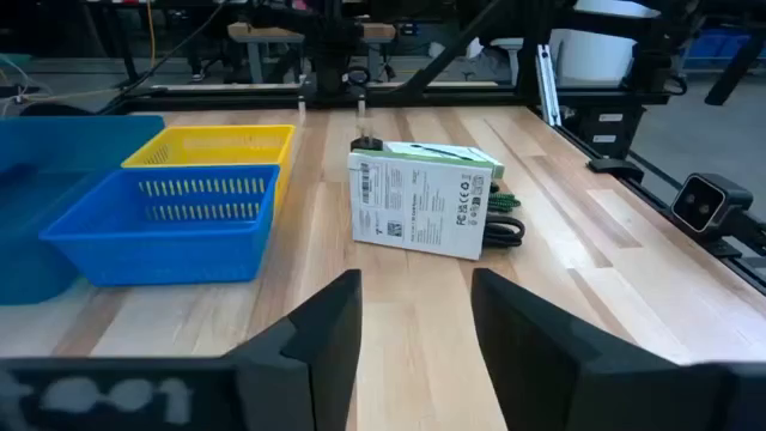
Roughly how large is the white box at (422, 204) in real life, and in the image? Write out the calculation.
Actual span ≈ 11.6 cm
Edges: (350, 197), (486, 211)
Apparent span = √((486 − 350)² + (211 − 197)²) = 137 px
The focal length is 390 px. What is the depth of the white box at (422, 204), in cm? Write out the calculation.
Distance = focal length × actual span / apparent span = 390 × 11.6 / 137 = 33.0 cm
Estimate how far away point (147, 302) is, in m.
0.295
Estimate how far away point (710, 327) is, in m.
0.282
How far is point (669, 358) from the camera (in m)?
0.258
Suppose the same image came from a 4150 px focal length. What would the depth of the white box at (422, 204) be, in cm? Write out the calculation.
Distance = focal length × actual span / apparent span = 4150 × 11.6 / 137 = 351.4 cm
